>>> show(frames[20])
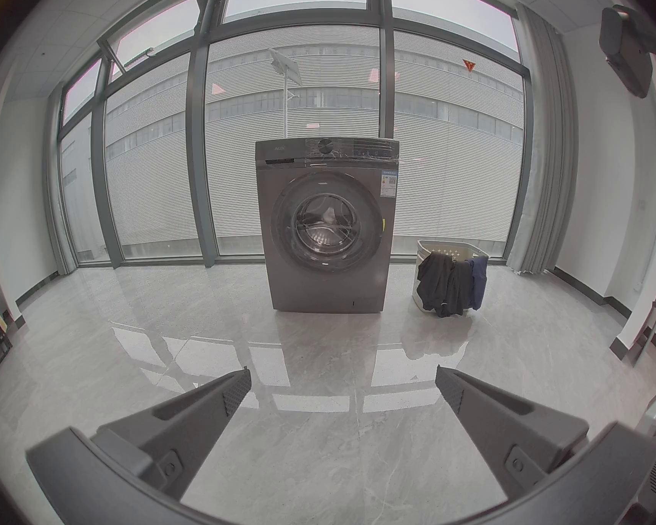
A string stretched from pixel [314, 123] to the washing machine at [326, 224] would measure 0.984m.
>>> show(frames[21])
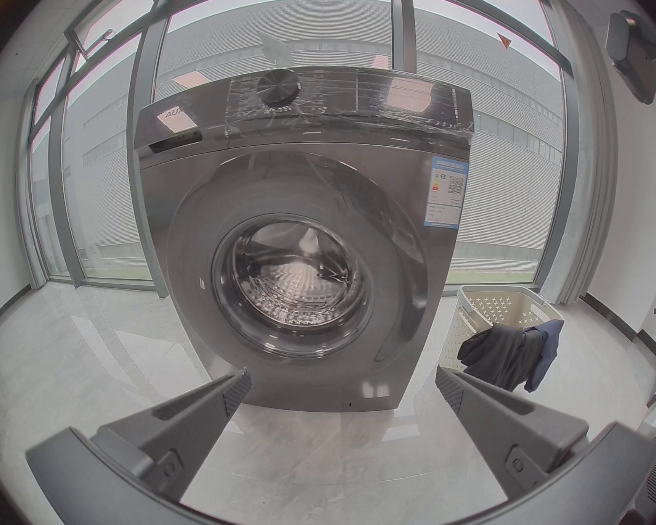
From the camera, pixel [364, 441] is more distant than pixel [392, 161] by 0.189m.
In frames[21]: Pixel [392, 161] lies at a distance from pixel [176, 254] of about 0.384m.
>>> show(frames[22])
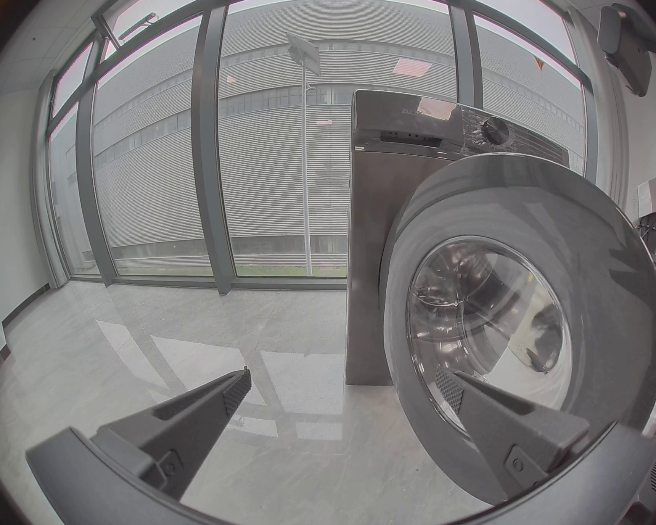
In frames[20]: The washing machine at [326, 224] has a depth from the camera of 0.855m.
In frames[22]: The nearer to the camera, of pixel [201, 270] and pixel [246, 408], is pixel [246, 408].
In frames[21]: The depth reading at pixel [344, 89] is 0.223m.
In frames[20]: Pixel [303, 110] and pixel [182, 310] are 1.599m apart.
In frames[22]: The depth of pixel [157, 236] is 1.236m.
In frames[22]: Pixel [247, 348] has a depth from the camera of 0.813m.
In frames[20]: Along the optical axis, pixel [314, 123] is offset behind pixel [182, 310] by 0.256m.
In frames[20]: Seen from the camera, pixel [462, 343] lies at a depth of 0.777m.
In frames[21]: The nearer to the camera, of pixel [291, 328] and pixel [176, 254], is pixel [176, 254].
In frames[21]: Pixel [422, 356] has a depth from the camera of 0.748m.
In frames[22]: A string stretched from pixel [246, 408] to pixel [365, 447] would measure 0.405m.
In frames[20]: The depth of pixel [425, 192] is 1.511m.
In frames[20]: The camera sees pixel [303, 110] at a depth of 1.273m.
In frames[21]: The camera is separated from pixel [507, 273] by 1.226m.
